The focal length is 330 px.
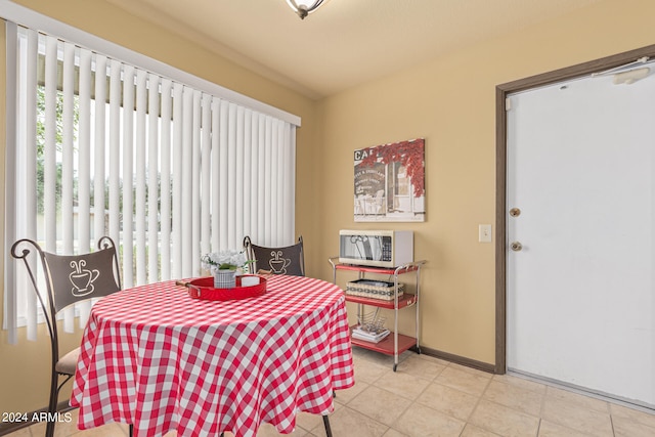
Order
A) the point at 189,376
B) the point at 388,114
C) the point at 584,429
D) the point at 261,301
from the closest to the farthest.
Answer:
the point at 189,376, the point at 261,301, the point at 584,429, the point at 388,114

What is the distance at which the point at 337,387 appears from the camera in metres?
1.48

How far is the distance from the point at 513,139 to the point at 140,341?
259 centimetres

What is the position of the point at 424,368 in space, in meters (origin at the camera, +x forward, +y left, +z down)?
(2.53, -0.74, 1.16)

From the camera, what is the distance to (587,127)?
2139mm

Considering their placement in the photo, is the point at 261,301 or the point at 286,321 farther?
the point at 261,301

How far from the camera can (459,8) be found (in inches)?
83.4

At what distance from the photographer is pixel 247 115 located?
2832mm

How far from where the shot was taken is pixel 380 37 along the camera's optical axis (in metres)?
2.44

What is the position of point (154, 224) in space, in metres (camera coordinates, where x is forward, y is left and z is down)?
(2.21, 1.17, 0.04)

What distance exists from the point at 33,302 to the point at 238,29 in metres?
2.12

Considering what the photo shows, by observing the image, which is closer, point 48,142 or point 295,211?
point 48,142

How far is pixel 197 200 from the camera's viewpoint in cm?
244

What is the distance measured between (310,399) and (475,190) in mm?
1981

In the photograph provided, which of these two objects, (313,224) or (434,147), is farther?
(313,224)

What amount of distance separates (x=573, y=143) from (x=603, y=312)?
1.10m

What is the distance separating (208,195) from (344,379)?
1.70 meters

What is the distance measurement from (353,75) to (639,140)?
2.14 m

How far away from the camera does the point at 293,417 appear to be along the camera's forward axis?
3.73 ft

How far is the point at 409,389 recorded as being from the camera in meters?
2.21

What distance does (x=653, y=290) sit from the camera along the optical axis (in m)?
1.93

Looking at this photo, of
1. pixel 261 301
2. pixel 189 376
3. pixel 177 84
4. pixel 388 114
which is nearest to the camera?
pixel 189 376

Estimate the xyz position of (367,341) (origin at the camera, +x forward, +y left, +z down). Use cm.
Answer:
(270, -33, 101)
